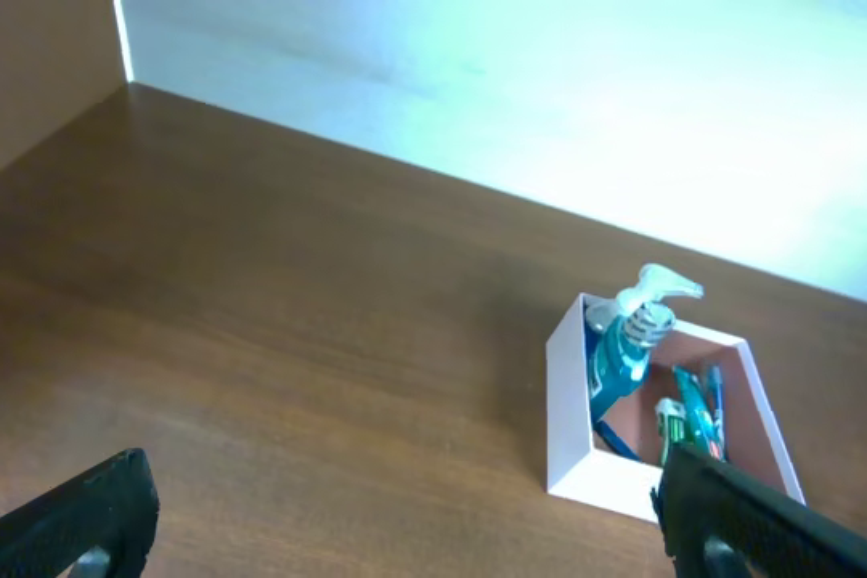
To bring the tool in line with the container at pixel 572,434, nudge it right.
Depth-wise, along the approach, the container at pixel 572,434 lies in front of the fingers by 30 cm.
